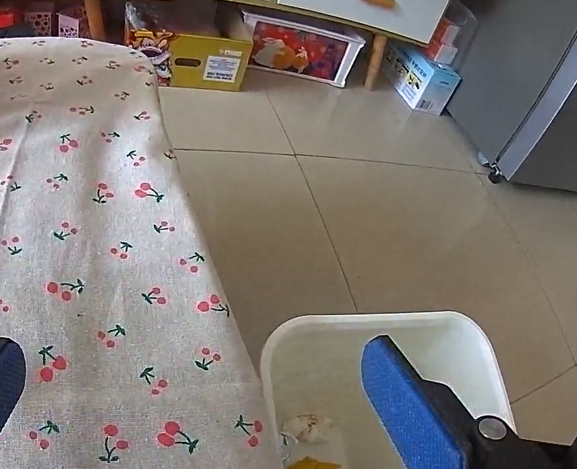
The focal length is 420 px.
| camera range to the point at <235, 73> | 35 in |
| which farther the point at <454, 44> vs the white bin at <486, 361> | the point at <454, 44> |
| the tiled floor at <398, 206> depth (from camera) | 35 in |
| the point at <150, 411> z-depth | 7 in |
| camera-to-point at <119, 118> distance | 11 in |
